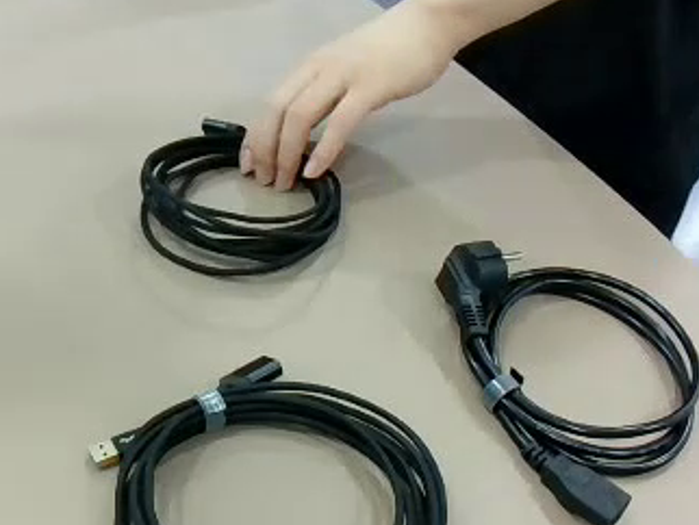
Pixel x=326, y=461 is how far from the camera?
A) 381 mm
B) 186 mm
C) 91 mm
A
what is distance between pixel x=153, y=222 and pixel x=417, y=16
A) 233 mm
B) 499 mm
A
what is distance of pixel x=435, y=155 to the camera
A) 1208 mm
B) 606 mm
B
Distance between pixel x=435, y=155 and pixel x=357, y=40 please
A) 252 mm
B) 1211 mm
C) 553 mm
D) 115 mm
D
